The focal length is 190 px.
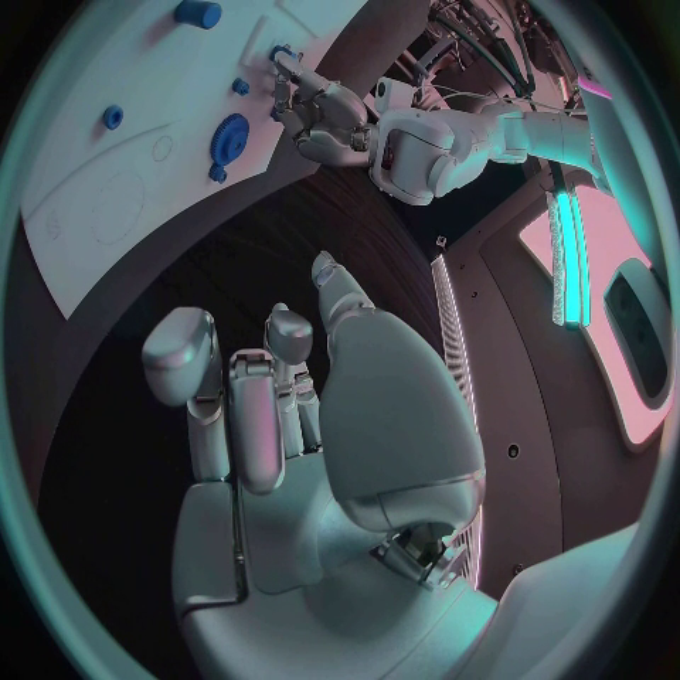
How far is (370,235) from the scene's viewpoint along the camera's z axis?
1.720 m

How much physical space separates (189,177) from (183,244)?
0.383ft

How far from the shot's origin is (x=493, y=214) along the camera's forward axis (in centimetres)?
205.9

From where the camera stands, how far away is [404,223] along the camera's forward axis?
8.936 feet

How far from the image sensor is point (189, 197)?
0.621ft

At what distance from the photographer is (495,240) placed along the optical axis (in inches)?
73.63

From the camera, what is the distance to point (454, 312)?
2.055 metres

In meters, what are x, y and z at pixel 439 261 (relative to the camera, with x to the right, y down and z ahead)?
(1.708, -1.020, 2.734)

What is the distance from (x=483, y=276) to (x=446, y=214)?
116.5 cm

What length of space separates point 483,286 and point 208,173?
250.1cm

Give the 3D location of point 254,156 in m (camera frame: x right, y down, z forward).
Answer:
(-0.142, -0.260, 0.262)

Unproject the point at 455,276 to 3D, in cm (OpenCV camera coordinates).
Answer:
(170.0, -70.9, 232.5)

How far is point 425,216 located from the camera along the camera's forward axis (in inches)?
101.85

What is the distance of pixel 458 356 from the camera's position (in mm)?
1709

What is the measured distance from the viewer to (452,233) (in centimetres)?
258.2

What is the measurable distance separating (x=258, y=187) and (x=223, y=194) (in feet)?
0.430

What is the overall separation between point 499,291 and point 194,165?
2387mm
